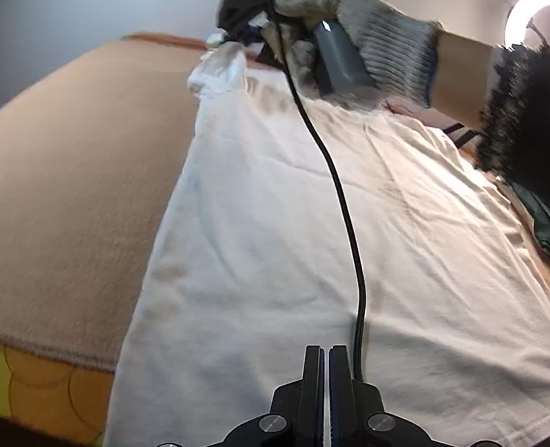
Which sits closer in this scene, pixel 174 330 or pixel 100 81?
pixel 174 330

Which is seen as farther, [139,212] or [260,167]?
[260,167]

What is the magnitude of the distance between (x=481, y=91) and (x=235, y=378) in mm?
198

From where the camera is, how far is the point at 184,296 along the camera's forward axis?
15.8cm

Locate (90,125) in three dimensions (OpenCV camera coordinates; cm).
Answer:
(-16.1, -8.8, 25.3)

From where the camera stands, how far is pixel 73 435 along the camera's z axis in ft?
0.318

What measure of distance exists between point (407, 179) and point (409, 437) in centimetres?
33.6

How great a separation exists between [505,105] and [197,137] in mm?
223

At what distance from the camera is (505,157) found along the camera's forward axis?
153mm

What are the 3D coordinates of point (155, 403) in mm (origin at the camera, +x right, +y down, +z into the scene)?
(-50, 69, 115)

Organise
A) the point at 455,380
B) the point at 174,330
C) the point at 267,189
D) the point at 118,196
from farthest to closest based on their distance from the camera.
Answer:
the point at 267,189, the point at 118,196, the point at 455,380, the point at 174,330

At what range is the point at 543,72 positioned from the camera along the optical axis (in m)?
0.123

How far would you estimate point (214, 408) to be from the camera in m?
0.122

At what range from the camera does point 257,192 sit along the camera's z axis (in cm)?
24.0

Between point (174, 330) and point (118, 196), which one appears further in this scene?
point (118, 196)

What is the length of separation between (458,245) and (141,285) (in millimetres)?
277

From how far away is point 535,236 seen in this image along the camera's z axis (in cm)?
41.4

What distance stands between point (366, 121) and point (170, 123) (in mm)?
278

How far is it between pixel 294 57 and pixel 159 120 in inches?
5.22

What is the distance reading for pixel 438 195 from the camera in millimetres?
361

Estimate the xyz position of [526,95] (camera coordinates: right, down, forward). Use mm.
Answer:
(126, -73, 131)

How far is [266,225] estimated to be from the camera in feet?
0.713

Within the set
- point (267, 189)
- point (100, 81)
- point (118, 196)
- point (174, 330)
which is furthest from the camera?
point (100, 81)
